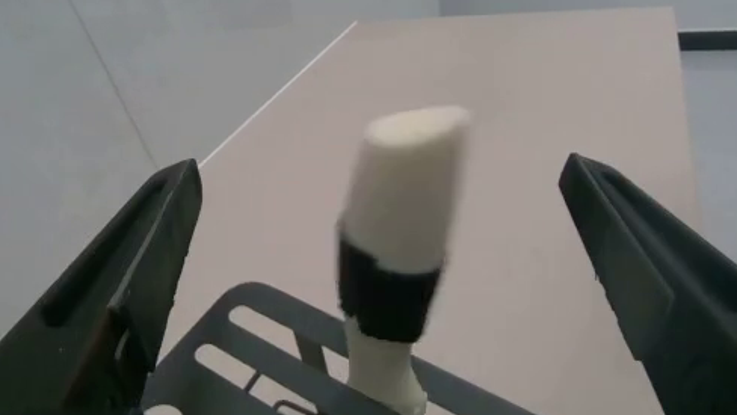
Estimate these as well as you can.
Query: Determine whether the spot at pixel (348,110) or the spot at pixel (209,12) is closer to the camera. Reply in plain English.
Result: The spot at pixel (209,12), I think.
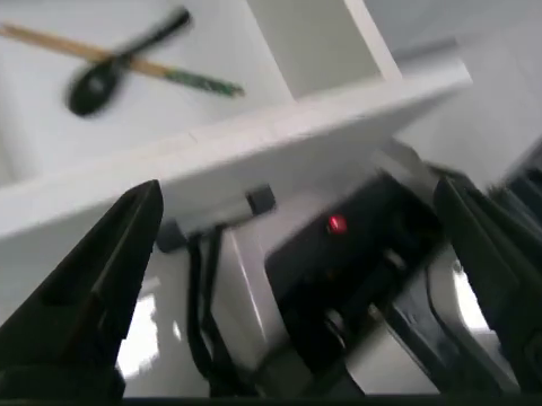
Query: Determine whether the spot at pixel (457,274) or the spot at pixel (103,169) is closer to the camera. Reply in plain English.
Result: The spot at pixel (103,169), I think.
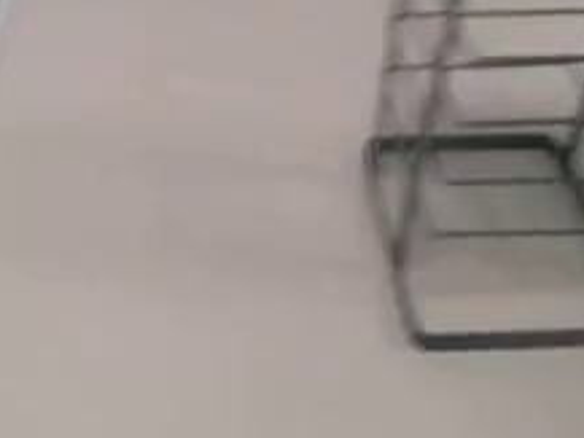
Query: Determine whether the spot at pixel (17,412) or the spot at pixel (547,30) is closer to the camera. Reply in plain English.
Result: The spot at pixel (17,412), I think.
